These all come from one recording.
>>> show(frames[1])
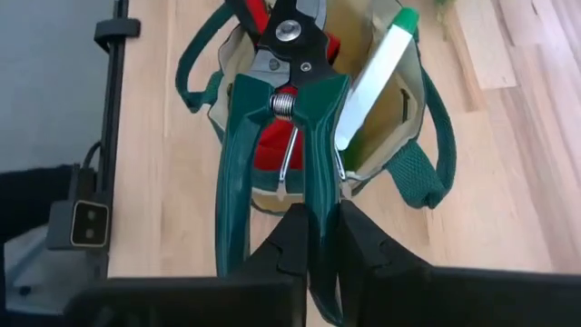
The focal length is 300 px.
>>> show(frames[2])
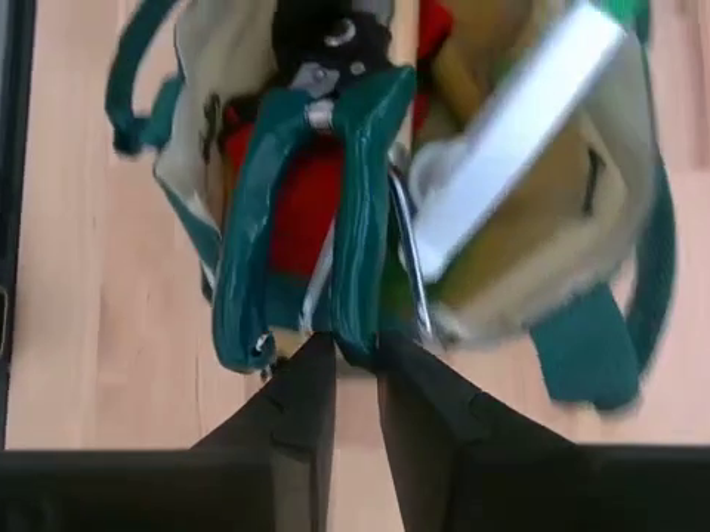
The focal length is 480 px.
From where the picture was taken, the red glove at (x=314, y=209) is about 12.8 cm away.
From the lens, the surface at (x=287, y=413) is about 6.6 cm away.
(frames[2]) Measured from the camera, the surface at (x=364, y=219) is 10.5 cm away.
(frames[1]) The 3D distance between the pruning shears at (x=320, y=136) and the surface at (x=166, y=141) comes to 28.1 cm.
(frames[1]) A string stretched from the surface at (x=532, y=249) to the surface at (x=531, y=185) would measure 6.5 cm.
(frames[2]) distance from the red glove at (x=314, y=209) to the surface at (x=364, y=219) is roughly 2.7 cm
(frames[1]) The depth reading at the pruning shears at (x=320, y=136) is 11.1 cm.
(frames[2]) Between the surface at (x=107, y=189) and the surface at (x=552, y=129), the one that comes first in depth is the surface at (x=552, y=129).
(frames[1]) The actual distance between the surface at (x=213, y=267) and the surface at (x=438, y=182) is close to 23.0 cm.
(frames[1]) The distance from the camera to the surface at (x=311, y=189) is 10.2 cm.
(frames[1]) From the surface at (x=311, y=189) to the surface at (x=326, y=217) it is 1.2 cm.
